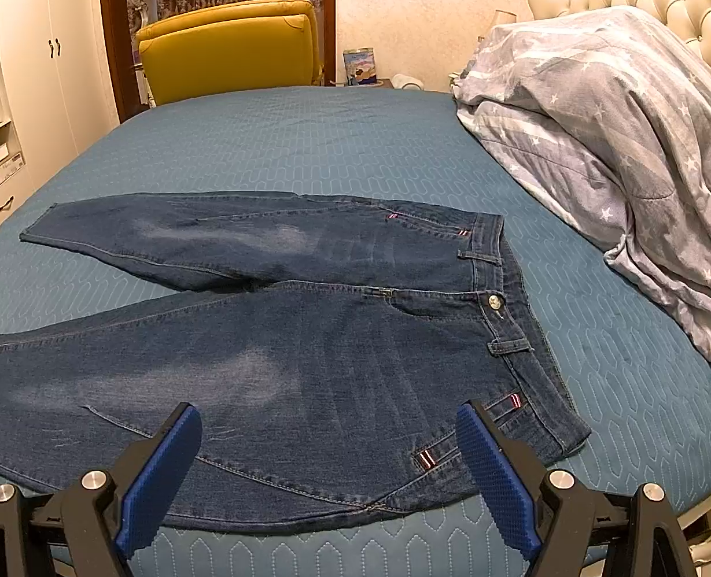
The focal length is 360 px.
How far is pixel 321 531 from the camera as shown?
0.643ft

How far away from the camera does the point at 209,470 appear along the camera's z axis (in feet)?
0.711

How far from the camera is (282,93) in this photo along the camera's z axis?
1208mm

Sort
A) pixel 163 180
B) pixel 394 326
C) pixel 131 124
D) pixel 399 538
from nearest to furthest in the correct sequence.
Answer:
pixel 399 538 < pixel 394 326 < pixel 163 180 < pixel 131 124

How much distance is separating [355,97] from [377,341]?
115.7 centimetres

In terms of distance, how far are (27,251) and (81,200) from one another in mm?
158

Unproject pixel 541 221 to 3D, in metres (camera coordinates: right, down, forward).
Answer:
(0.329, -0.124, 0.571)

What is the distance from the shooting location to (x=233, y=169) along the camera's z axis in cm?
60.7

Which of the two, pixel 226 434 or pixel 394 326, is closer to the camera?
pixel 226 434

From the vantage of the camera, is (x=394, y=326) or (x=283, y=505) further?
(x=394, y=326)

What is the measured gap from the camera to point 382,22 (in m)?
1.910

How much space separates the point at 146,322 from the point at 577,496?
36.4 cm

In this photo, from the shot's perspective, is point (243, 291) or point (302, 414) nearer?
point (302, 414)

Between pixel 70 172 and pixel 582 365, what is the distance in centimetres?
106.5

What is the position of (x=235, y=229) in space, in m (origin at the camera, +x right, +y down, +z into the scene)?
(-0.152, -0.077, 0.437)

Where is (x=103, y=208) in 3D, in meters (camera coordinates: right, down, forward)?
(-0.416, -0.145, 0.485)

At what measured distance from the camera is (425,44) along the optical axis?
200.0 cm

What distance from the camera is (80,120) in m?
1.781

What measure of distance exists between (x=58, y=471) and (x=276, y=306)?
0.842 feet

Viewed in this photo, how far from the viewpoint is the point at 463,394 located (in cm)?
28.1

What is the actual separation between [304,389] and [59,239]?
47.3 cm

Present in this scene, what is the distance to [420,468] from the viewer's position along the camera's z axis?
0.232 meters

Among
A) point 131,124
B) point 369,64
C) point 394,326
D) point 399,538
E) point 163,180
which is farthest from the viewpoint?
point 369,64
